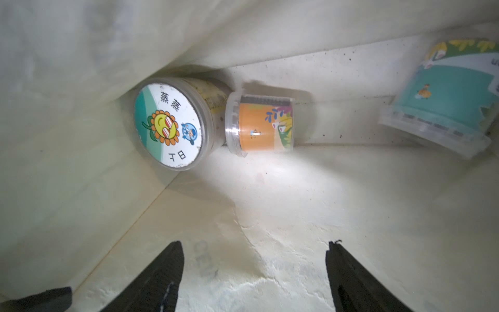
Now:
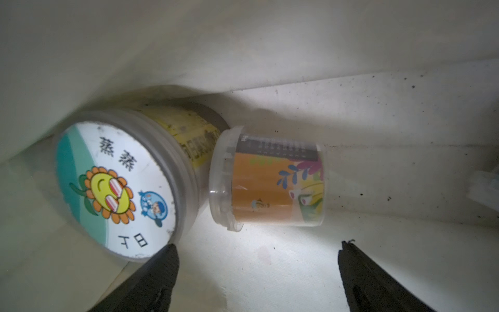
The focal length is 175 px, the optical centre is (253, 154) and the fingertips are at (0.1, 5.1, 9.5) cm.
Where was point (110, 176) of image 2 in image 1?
[165, 115]
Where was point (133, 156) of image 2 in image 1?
[179, 102]
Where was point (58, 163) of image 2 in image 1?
[135, 110]
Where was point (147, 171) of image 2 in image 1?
[186, 111]
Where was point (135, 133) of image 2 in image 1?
[180, 89]
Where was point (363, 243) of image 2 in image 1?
[323, 164]
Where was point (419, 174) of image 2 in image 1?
[357, 117]
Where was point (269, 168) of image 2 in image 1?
[260, 110]
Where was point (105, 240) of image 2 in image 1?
[160, 157]
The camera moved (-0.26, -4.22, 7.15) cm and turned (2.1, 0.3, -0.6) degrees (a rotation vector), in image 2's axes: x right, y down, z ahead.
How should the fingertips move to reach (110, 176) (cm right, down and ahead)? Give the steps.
Match in image 1: (165, 115)
Lens distortion: small
Without the rotation = (165, 115) rotated by (-2.1, -0.3, 0.6) degrees = (165, 121)
Shift in x = 165 - 110 = 55 px
Pixels from centre = 165 - 253 = -88 px
Depth = (focal length * move right - pixels from centre * move ahead) / shift = (175 * (-0.26) - (-88) * 7.15) / 55 = (-45.5 - (-629.2)) / 55 = 583.7 / 55 = 10.6 cm
Right of the camera = (x - centre x) * depth / focal length = (110 - 253) * 10.6 / 175 = -8.7 cm
Down from the camera = (y - centre y) * depth / focal length = (176 - 154) * 10.6 / 175 = 1.3 cm
Offset = (right, down, depth) - fingertips = (-8.7, 1.3, 10.6) - (0.1, 5.1, 9.5) = (-8.8, -3.8, 1.1) cm
Between the fingers? no
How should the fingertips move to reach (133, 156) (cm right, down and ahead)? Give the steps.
Match in image 1: (179, 102)
Lens distortion: small, but non-square pixels can throw off triangulation
Depth by eye ≈ 9.2 cm
Right of the camera = (x - centre x) * depth / focal length = (133 - 253) * 9.2 / 175 = -6.3 cm
Down from the camera = (y - centre y) * depth / focal length = (156 - 154) * 9.2 / 175 = 0.1 cm
Offset = (right, down, depth) - fingertips = (-6.3, 0.1, 9.2) - (0.1, 5.1, 9.5) = (-6.4, -5.0, -0.3) cm
Between the fingers? no
